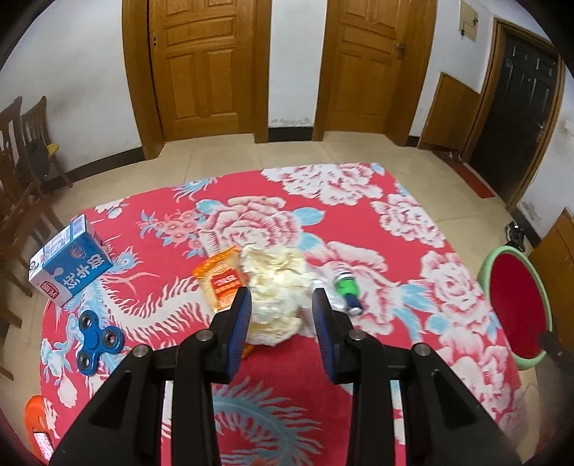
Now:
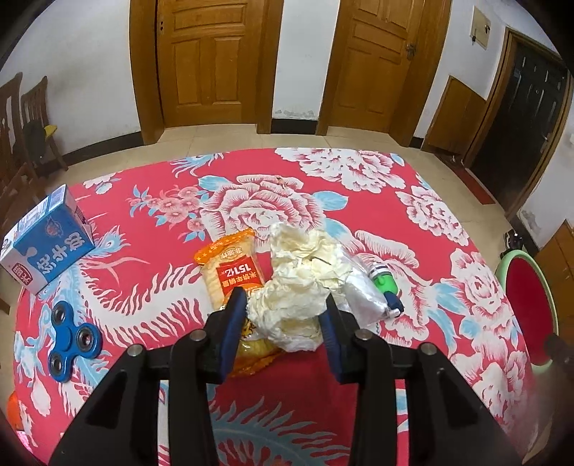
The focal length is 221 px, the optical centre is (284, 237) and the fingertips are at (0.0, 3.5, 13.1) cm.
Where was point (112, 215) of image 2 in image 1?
[125, 237]
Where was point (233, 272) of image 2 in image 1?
[222, 282]
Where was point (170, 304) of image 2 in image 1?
[178, 308]
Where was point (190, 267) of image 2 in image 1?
[192, 279]
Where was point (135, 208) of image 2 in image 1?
[144, 231]
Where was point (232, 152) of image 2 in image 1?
[224, 176]
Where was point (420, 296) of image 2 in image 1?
[386, 297]
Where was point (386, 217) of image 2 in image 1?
[358, 227]
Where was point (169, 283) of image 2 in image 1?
[176, 291]
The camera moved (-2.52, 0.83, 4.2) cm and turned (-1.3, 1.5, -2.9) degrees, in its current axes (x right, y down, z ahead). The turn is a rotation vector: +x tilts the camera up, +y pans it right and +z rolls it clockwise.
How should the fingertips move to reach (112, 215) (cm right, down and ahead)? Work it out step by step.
Same point in image 1: (125, 237)
Lens distortion: too large to triangulate
Depth ≈ 18.7 cm
Right of the camera ≈ -18.9 cm
Down from the camera ≈ -2.4 cm
Offset = (right, down, depth) − fingertips = (-18.9, -2.4, 18.7) − (0.0, 3.5, 13.1) = (-18.9, -5.9, 5.6) cm
Between the fingers? no
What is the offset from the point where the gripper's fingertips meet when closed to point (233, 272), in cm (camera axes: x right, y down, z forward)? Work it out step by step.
Same point in image 1: (222, 282)
Lens distortion: small
Corrected for the turn = (222, 282) rotated by (1.3, -1.5, 2.9) degrees = (214, 274)
Disparity in x = 214 − 233 = -19 px
Pixels from centre = 214 − 284 = -70 px
Depth = (focal length × move right − pixels from centre × move ahead) ÷ disparity = (221 × (-2.52) − (-70) × 4.2) ÷ (-19) = (-556.92 − (-294)) ÷ (-19) = -262.92 ÷ (-19) = 13.8 cm
Right of the camera ≈ -3.3 cm
Down from the camera ≈ 2.3 cm
Offset = (right, down, depth) − fingertips = (-3.3, 2.3, 13.8) − (0.0, 3.5, 13.1) = (-3.3, -1.2, 0.7) cm
Between the fingers? maybe
